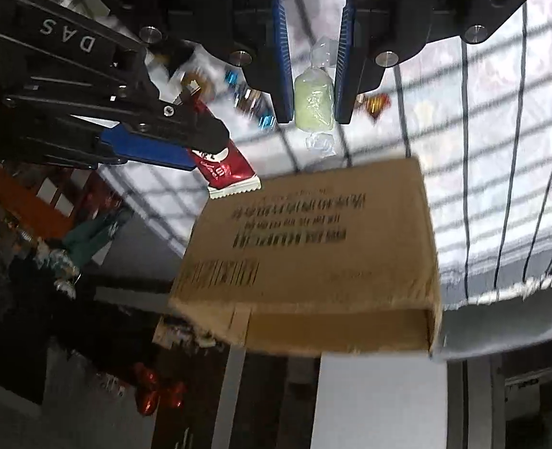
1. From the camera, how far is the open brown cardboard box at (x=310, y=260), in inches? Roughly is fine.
9 inches
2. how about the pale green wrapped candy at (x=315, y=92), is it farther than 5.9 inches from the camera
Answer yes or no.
no
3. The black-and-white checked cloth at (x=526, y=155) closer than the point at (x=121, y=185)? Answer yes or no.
yes
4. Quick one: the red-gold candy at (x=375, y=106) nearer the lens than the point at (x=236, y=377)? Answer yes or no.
yes
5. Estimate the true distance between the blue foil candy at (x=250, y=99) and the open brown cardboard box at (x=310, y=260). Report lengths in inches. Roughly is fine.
6 inches
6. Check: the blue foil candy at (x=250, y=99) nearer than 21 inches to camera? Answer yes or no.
yes
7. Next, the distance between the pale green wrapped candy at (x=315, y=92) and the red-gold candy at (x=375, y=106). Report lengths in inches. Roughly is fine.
5 inches
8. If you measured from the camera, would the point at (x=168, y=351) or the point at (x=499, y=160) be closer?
the point at (x=499, y=160)
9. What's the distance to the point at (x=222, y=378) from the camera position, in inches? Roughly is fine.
89 inches
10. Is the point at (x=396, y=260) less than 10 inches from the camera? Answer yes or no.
yes
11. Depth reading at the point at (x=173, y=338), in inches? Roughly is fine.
98 inches
